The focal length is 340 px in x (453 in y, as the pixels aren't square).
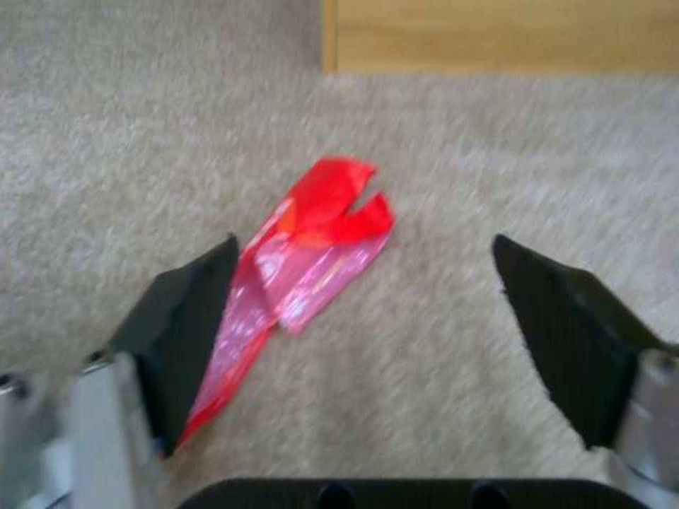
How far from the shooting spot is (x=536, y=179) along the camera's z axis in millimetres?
292

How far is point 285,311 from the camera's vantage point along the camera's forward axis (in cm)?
22.2

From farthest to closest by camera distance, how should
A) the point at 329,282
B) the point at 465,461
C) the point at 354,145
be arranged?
the point at 354,145 → the point at 329,282 → the point at 465,461

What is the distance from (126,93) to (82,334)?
222mm

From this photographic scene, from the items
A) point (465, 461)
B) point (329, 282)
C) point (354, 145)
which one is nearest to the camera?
point (465, 461)

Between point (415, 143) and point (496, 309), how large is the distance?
0.483ft

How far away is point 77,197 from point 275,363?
0.21 metres

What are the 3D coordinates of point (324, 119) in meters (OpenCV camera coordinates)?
(-0.017, -0.102, 0.344)

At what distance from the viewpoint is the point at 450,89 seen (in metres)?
0.37

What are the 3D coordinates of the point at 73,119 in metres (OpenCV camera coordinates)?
(-0.266, -0.101, 0.339)

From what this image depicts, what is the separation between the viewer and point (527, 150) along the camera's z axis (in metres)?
0.31

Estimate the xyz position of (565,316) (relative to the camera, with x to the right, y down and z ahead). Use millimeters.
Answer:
(59, 12, 90)

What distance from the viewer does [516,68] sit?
0.38 metres

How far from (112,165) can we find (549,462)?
370 mm

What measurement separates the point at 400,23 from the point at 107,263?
31.9 cm

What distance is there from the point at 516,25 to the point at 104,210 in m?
0.42

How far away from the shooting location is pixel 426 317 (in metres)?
0.23

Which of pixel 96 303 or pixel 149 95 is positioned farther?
pixel 149 95

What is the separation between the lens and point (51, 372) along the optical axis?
0.708 ft

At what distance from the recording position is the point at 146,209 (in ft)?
0.93

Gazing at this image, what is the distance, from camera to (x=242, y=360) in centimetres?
21.6

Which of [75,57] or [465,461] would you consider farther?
[75,57]

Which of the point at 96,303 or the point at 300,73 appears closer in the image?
the point at 96,303
